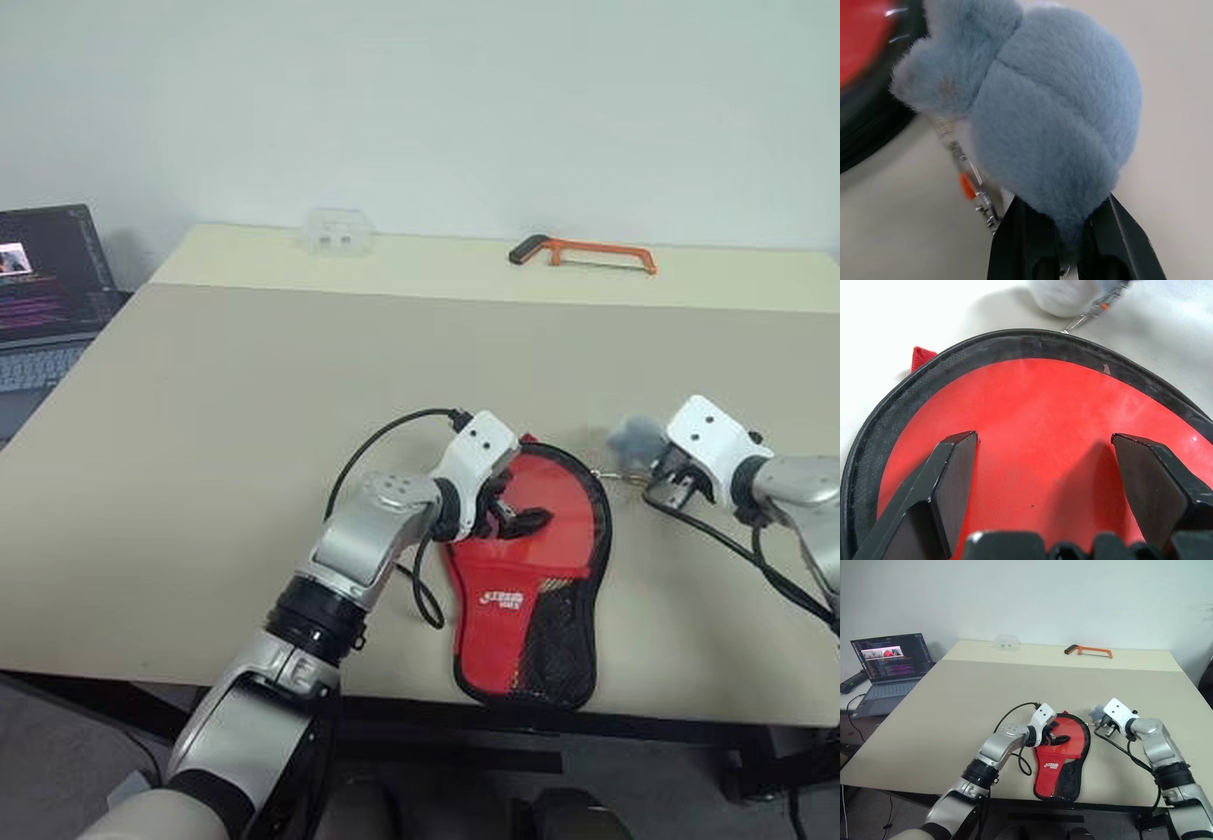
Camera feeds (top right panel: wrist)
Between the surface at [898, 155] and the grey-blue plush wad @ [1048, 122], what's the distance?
It's about 3.5 in.
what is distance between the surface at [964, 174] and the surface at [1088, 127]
~3.0 in
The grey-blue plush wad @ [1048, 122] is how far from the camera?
About 2.5 in from the camera.
